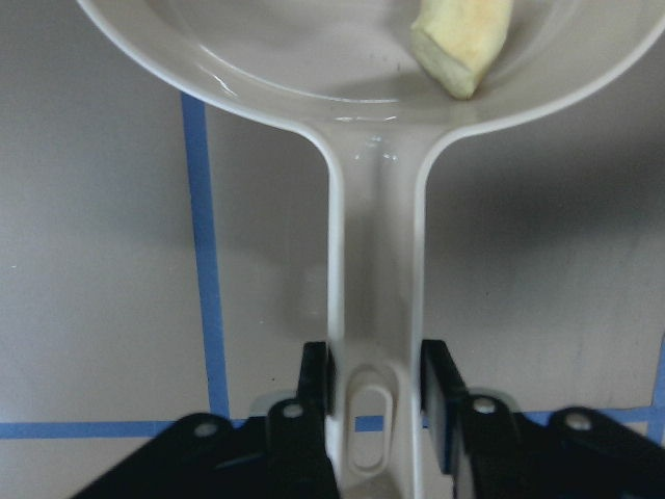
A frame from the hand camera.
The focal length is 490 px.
### Which one's nearer, the point at (85,375) or the point at (354,123)? Answer in a sentence.
That would be the point at (354,123).

### What's the camera depth reading for the dustpan handle @ (374,311)? Round it. Tell me briefly.
17 centimeters, roughly.

### Depth estimate for the point at (129,160), please. Round it. Answer in a sentence.
I'd say 22 centimeters.

### Please tell me the depth of the point at (621,277) as seen from the camera. Round it. Tell me briefly.
About 24 centimeters.

### Order the point at (499,228) and the point at (530,97) by distance to the camera: which is closest? Answer in a sentence.
The point at (530,97) is in front.

### How far from the camera would you say the point at (456,187) is? Round it. Tell me briefly.
Somewhere near 22 centimeters.

